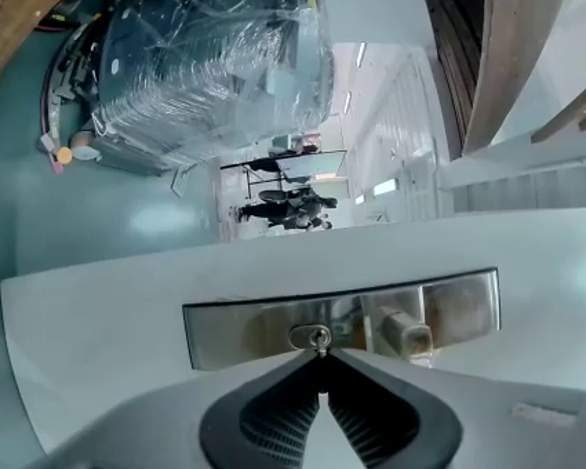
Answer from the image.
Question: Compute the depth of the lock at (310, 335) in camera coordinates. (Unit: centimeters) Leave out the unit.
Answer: 17.0

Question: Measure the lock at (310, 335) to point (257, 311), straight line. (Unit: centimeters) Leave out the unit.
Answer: 5.3

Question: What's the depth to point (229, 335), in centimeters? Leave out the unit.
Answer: 18.1

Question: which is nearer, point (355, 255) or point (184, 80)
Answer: point (355, 255)

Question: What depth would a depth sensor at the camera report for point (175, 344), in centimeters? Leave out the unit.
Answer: 19.1

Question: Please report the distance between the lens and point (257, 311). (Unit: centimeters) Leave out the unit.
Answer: 17.9

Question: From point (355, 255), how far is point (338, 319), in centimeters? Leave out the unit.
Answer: 5.8

